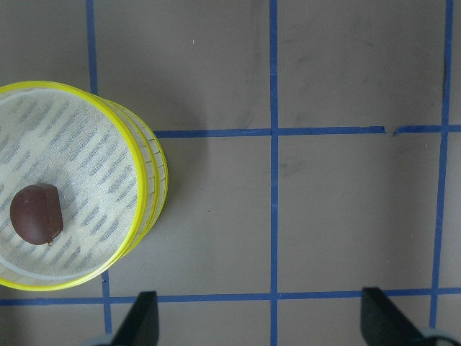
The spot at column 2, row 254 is 4 inches above the work surface.
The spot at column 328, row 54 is 0 inches above the work surface.
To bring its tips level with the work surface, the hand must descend 12 inches.
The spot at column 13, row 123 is 3 inches above the work surface.
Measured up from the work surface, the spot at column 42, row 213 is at 5 inches.
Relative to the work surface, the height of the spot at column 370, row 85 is 0 inches.
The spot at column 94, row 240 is 4 inches above the work surface.
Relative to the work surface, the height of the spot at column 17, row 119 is 3 inches.
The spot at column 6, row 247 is 4 inches above the work surface.
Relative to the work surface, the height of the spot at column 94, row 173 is 4 inches.
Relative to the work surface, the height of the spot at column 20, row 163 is 3 inches.
